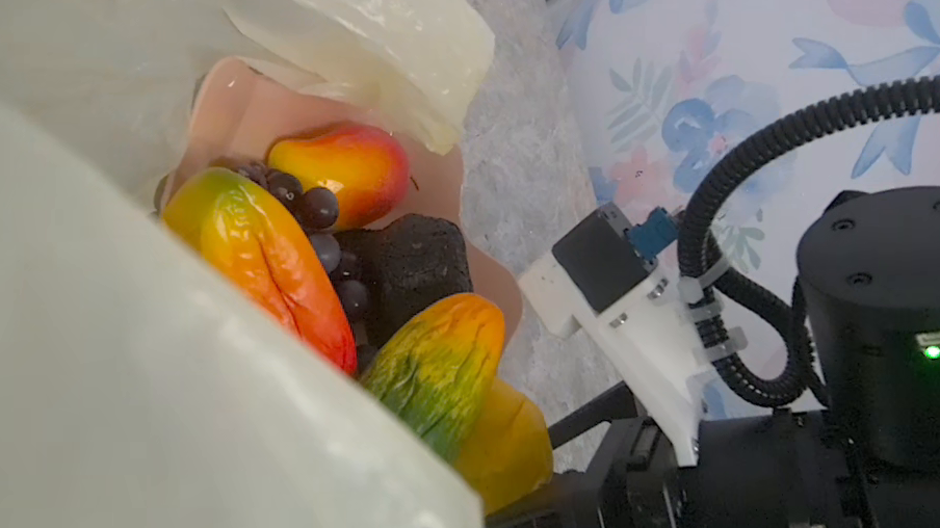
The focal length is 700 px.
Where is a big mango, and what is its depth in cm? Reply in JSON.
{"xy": [220, 211], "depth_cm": 22.2}
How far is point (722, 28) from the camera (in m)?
0.81
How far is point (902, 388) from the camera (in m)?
0.20
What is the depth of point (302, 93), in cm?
35.3
